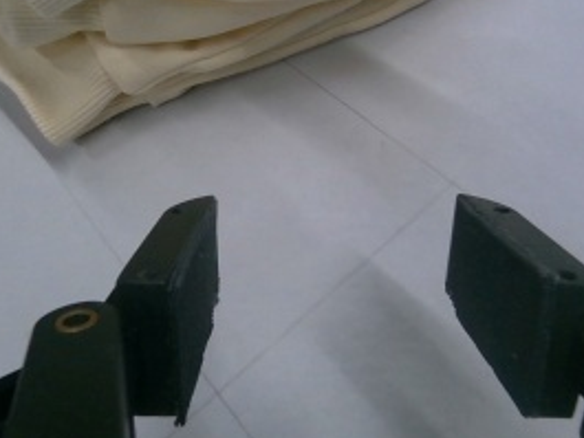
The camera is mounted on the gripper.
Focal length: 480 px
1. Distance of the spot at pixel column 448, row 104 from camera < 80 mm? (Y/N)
N.
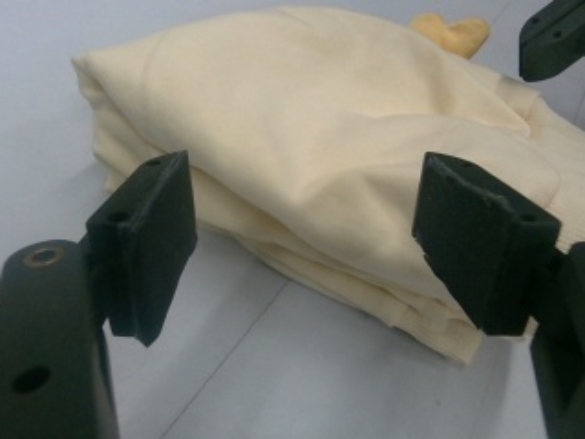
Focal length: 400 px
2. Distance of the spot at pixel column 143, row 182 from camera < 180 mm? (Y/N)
Y.
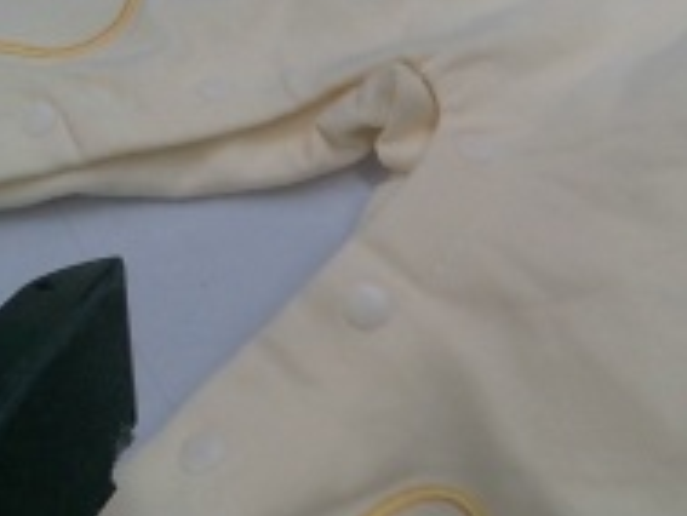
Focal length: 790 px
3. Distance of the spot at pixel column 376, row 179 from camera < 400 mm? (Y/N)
Y.
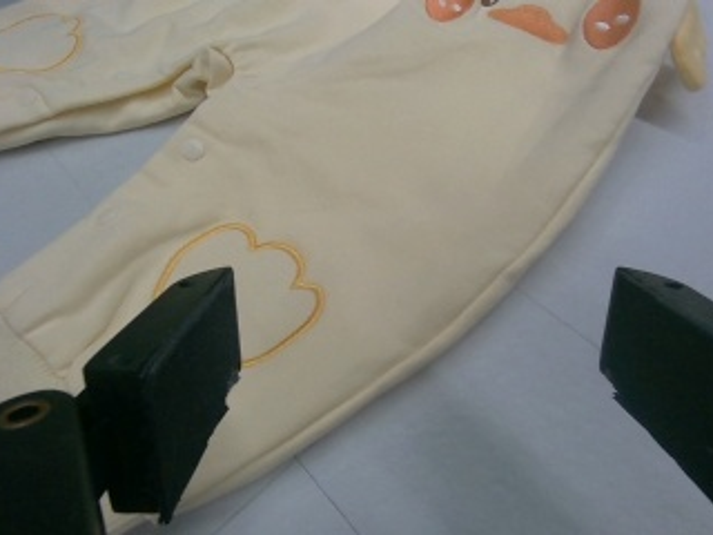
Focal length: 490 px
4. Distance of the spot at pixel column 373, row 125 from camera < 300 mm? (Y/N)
Y.
